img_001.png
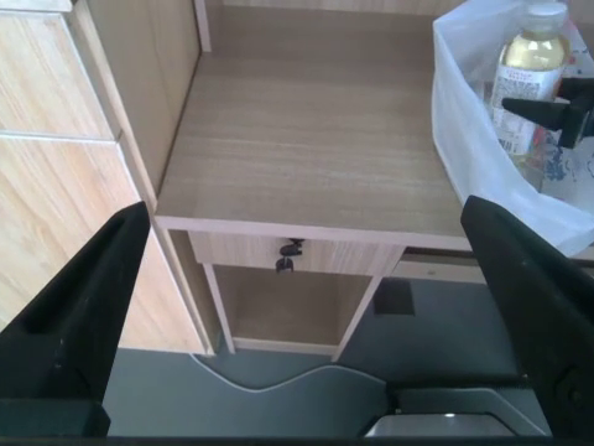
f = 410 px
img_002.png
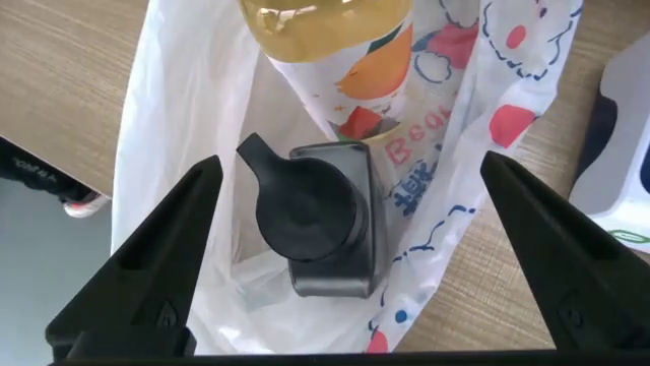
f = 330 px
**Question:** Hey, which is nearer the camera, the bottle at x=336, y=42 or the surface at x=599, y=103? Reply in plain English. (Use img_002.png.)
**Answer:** That would be the bottle at x=336, y=42.

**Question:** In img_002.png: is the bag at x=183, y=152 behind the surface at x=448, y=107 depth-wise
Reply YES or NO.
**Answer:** NO

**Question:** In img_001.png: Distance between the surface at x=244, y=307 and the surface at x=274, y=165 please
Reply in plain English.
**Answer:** Around 56.9 centimeters, point to point.

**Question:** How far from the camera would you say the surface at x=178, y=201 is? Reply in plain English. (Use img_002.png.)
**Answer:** About 9.2 centimeters from the camera.

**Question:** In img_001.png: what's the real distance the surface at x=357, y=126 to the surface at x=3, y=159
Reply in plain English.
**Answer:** About 42.7 centimeters.

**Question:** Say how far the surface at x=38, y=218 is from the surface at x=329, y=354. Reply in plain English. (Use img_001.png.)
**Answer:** 79.4 centimeters or so.

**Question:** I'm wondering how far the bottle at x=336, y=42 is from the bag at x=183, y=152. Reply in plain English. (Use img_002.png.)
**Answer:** Roughly 11.2 centimeters.

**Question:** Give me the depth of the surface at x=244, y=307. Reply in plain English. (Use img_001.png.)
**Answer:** About 101.1 centimeters.

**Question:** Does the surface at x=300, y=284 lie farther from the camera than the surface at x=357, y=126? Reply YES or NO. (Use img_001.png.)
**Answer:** YES

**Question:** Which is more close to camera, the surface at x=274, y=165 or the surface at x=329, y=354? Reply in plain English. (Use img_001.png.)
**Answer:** The surface at x=274, y=165 is the nearer one.

